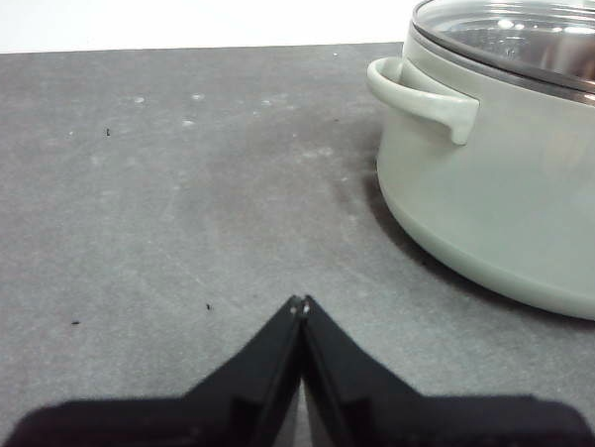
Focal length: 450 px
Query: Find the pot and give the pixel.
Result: <501, 189>
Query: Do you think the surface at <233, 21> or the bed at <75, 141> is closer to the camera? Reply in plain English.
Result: I can't tell, because I don't see any bed.
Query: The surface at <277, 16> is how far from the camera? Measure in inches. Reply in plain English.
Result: From the look of it, the surface at <277, 16> is 27.5 inches from the camera.
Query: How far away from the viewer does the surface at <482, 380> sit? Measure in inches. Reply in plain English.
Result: The distance between the lens and the surface at <482, 380> is 9.3 inches.
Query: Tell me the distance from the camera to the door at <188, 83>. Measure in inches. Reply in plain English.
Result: This photo doesn't show any door.
